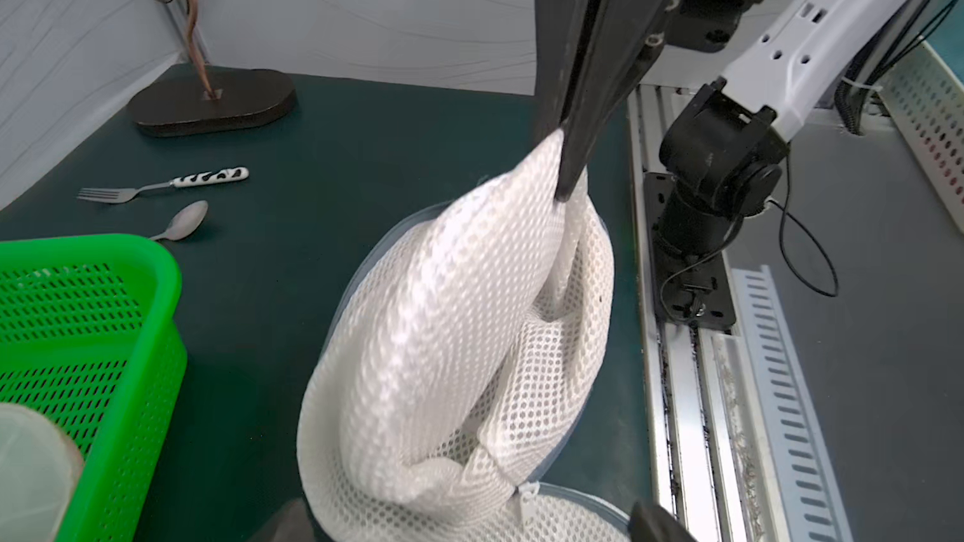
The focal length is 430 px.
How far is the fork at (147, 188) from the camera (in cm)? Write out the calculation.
Physical size ~ 19.1 cm
Endpoints: (78, 198), (248, 175)
Apparent size = sqrt((248 - 78)**2 + (198 - 175)**2) = 172 px
Distance = focal length * physical size / apparent size = 430 * 19.1 / 172 = 47.8 cm
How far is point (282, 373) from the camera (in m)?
0.37
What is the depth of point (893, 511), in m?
0.31
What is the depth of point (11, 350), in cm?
36.6
